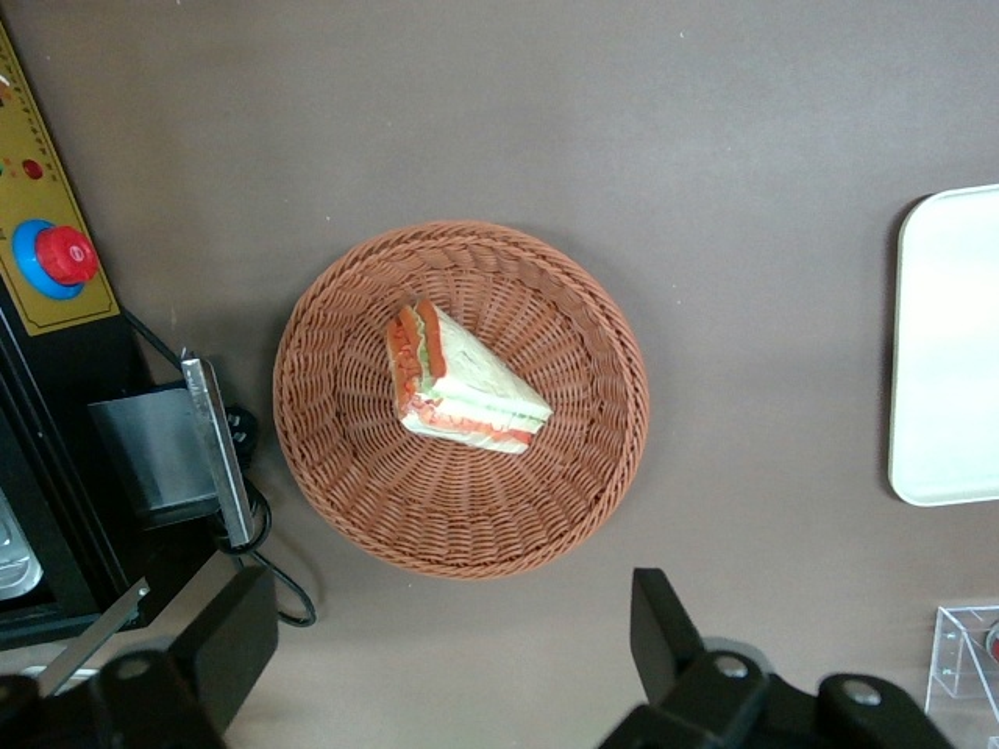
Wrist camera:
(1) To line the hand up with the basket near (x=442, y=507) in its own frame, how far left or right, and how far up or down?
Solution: 4.0 cm to the left and 12.0 cm down
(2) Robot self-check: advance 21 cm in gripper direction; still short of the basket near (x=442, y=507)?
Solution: yes
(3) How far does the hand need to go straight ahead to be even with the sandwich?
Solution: 23.9 cm
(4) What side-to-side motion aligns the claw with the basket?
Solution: 4.0 cm to the left
